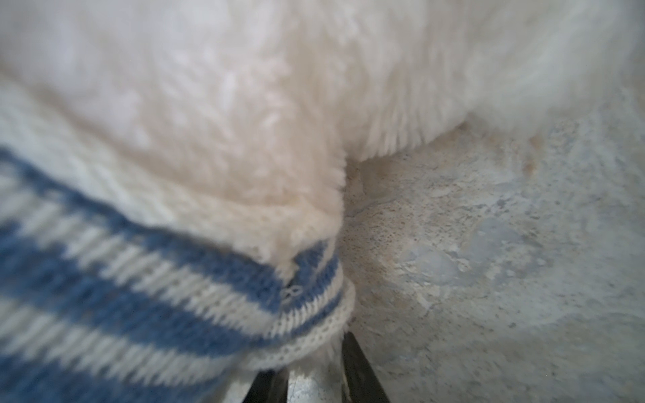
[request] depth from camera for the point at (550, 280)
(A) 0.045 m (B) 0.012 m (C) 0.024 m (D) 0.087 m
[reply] D
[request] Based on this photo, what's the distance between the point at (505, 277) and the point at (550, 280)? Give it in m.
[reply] 0.014 m.
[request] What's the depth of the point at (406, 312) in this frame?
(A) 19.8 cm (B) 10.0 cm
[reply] B
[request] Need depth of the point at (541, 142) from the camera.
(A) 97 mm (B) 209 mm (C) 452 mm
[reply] A
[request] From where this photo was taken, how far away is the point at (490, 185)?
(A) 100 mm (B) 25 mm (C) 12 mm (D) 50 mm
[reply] A
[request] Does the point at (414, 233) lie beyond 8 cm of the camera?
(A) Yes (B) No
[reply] A
